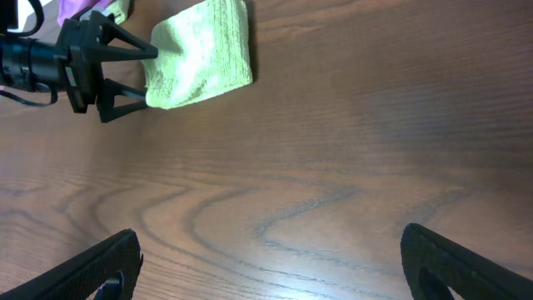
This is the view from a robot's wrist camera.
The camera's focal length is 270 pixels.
From the lens, the cloth at (198, 69) is about 33.0 centimeters away.
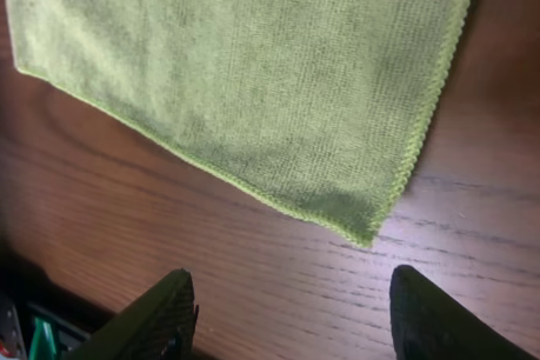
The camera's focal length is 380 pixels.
From the lens, the green cloth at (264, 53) is about 17.5 centimeters away.
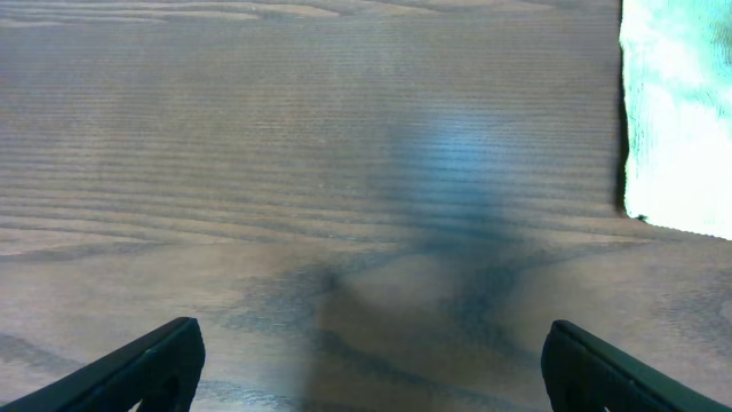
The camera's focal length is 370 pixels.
From the lens, the green cloth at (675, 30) is about 25.3 centimeters away.
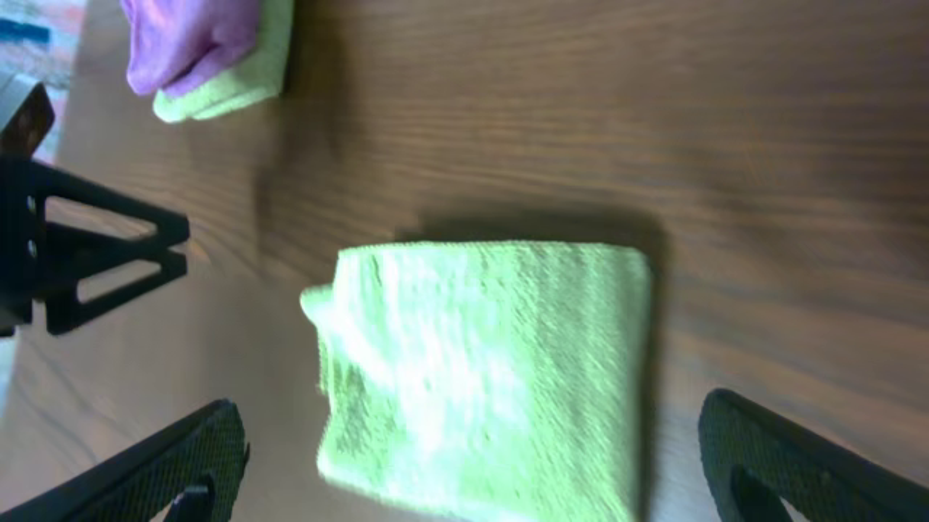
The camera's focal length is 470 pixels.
From the lens, the green cloth at (482, 334) is about 18.5 centimeters away.
